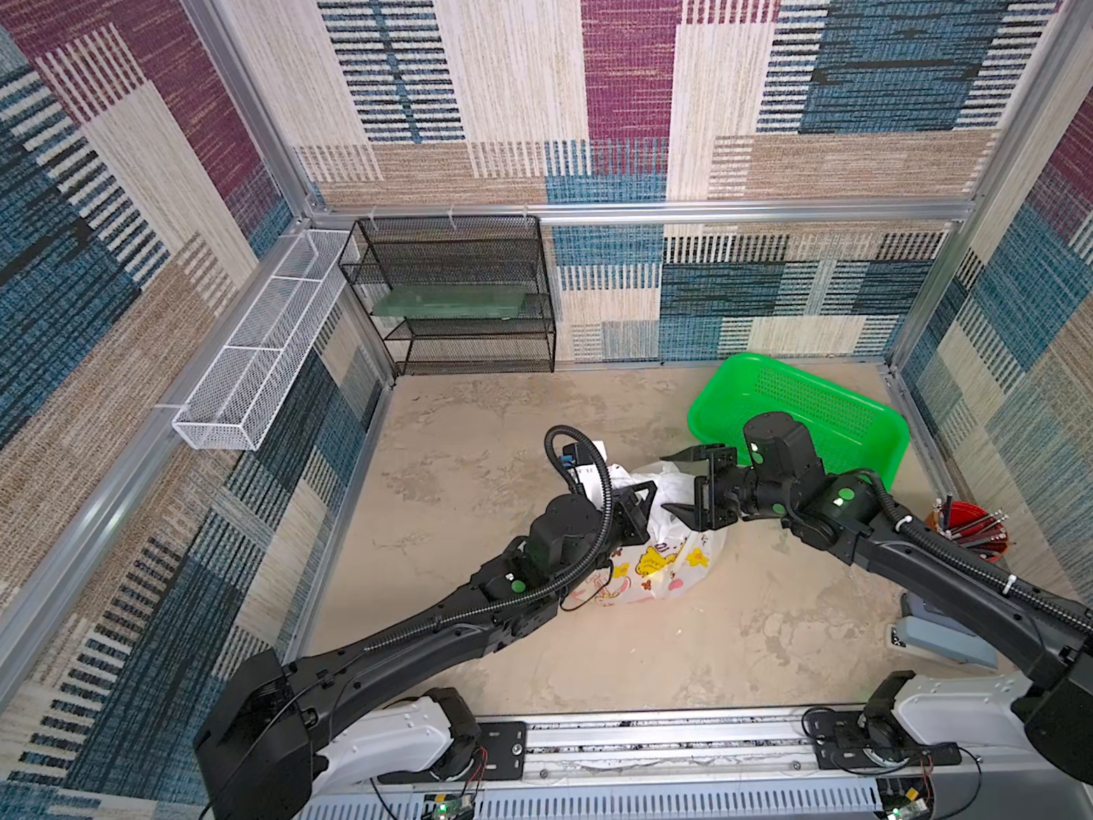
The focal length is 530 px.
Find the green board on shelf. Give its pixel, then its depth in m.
(443, 301), 0.977 m
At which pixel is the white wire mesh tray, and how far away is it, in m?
(235, 406), 0.714 m
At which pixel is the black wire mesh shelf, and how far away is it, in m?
(457, 294), 1.089 m
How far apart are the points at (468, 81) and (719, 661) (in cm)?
96.3
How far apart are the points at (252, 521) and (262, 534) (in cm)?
3.2
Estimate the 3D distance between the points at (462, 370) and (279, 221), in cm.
46.5
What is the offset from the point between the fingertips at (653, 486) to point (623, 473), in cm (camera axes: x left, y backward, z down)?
4.2, 1.5, -2.0
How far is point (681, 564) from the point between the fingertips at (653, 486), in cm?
15.9
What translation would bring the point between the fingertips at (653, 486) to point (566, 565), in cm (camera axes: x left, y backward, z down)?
10.4, 17.5, 6.2
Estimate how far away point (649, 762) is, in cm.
74.2
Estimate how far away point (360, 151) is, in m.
0.877
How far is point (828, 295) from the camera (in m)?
1.143
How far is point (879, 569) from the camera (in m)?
0.526
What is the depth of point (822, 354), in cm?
126.5
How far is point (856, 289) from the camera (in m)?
1.134
